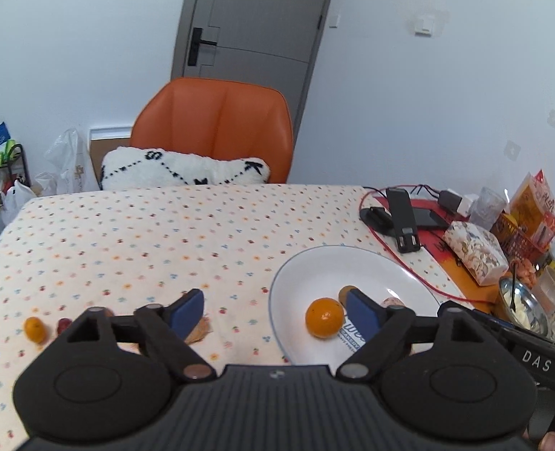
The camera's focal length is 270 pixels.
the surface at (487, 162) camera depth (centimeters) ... 68
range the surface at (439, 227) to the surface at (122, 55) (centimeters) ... 165
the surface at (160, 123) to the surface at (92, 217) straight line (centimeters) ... 45
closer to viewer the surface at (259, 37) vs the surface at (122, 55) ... surface at (122, 55)
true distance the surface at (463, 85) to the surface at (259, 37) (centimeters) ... 117
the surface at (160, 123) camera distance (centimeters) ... 68
